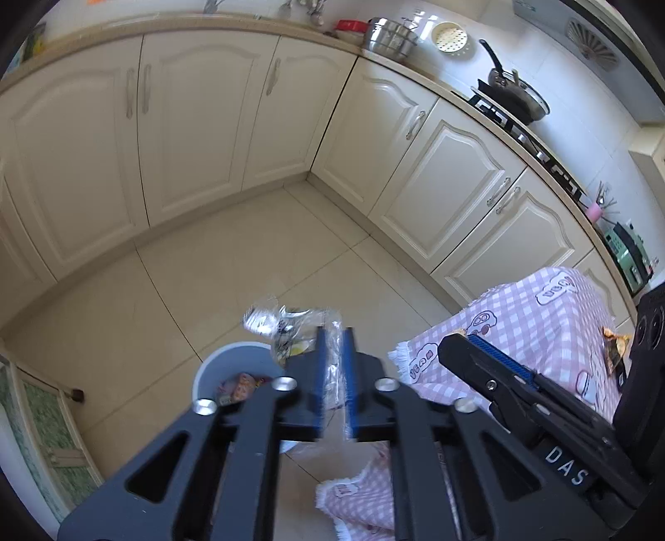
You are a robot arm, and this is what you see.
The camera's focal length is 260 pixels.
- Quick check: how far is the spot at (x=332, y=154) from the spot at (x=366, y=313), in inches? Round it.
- ~30 in
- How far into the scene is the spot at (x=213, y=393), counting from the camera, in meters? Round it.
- The spot at (x=213, y=393) sits about 0.54 m away.
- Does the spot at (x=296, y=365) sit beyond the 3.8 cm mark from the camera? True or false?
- True
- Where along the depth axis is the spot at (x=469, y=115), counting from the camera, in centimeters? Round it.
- Roughly 70 cm from the viewpoint.
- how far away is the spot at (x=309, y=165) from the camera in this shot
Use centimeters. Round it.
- 126 cm from the camera.
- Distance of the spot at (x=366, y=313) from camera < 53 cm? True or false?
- False
